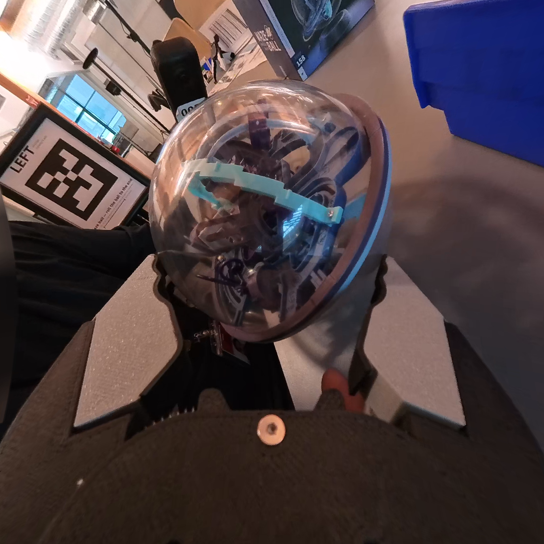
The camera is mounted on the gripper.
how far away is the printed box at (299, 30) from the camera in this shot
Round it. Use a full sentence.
Seen from the camera, the printed box at (299, 30) lies at a depth of 41 cm.
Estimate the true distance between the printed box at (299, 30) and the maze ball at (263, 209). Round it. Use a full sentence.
Taking depth into account, the printed box at (299, 30) and the maze ball at (263, 209) are 51 cm apart.
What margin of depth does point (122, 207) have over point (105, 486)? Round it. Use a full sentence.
Along the optical axis, point (122, 207) is offset behind point (105, 486) by 63 cm.
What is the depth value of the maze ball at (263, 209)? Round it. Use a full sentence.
The picture puts the maze ball at (263, 209) at a depth of 11 cm.
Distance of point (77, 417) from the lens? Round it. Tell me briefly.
Looking through the camera, point (77, 417) is about 5 cm away.
